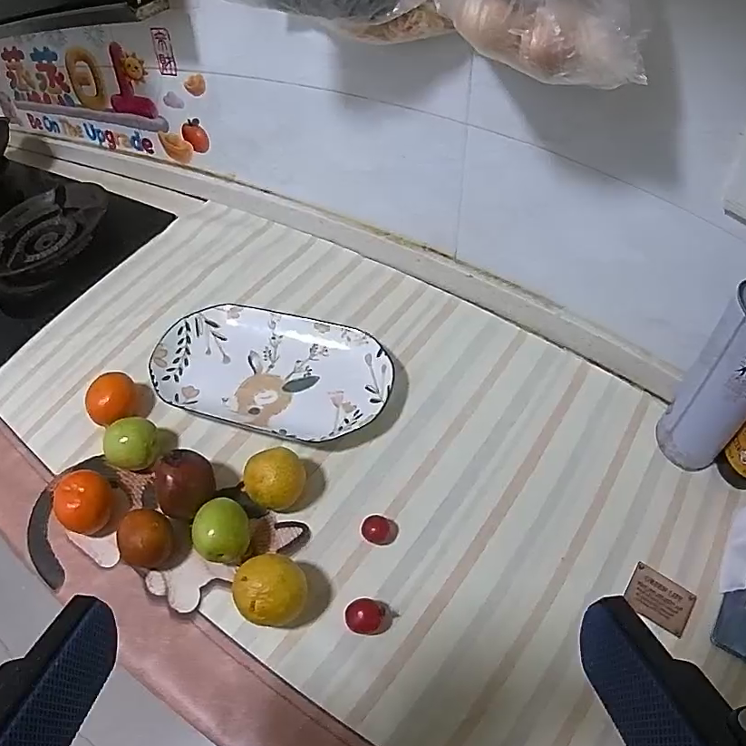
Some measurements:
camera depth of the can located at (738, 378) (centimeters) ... 41.9
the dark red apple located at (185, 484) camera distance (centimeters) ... 49.8
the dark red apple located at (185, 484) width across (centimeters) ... 6.6
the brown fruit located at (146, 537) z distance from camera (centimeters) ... 47.8
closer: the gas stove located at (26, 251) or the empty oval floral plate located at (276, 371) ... empty oval floral plate
